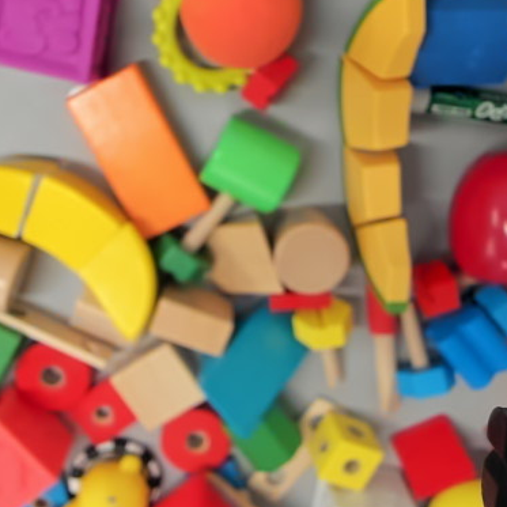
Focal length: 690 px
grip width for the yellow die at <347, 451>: 45 millimetres.
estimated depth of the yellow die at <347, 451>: 430 millimetres.
